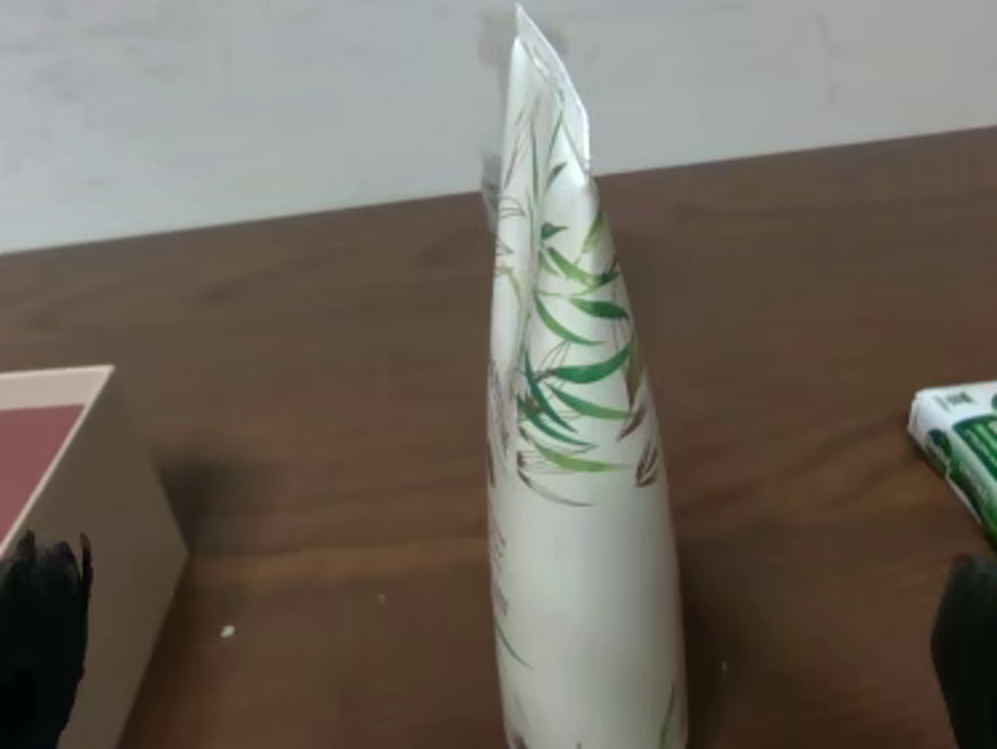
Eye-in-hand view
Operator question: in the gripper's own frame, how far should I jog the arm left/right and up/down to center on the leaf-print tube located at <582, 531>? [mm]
15 mm right / 44 mm down.

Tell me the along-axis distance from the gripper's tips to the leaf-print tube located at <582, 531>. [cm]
6.9 cm.

